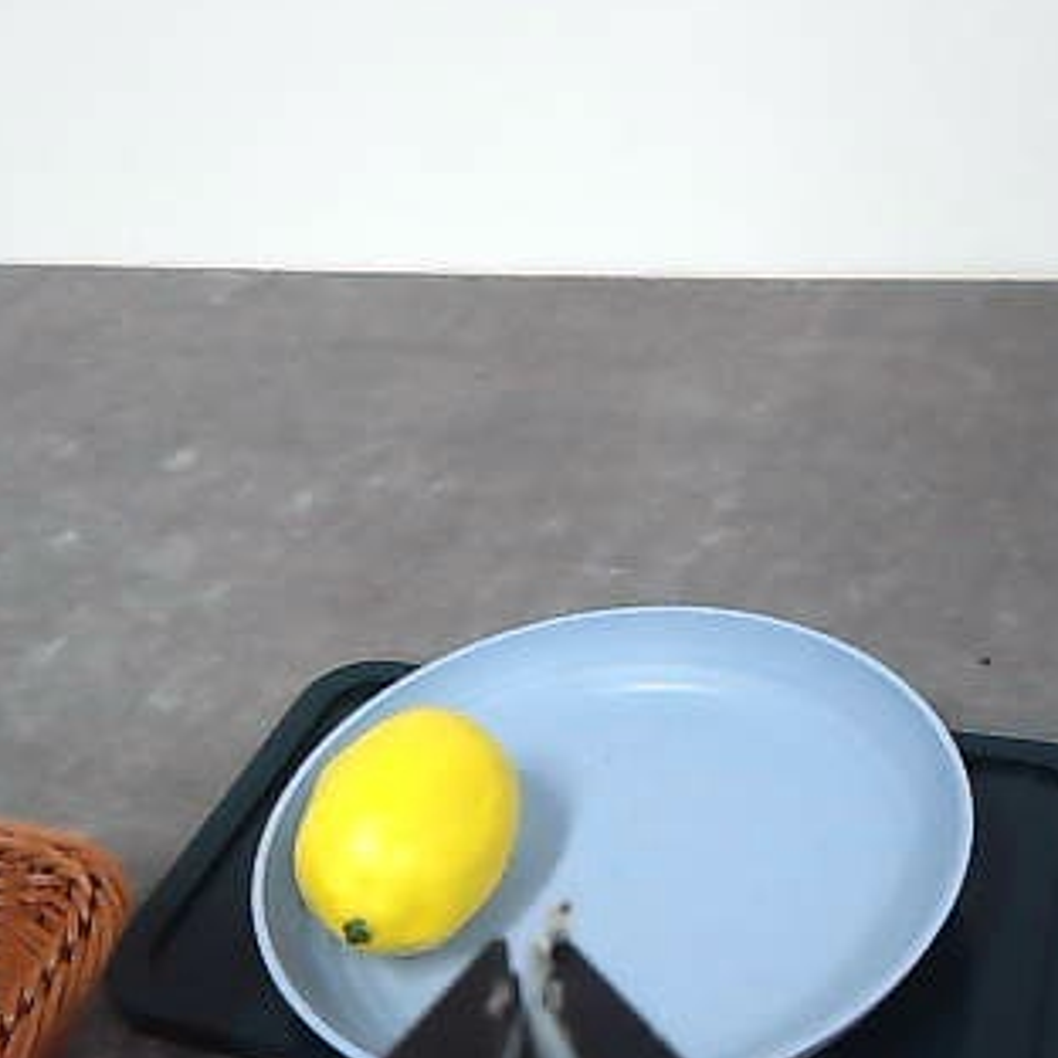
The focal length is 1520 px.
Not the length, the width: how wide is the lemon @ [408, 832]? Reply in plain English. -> Around 0.068 meters across.
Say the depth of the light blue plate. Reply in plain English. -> Depth: 0.446 meters.
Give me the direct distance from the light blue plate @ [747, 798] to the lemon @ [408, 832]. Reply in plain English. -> Somewhere around 0.107 meters.
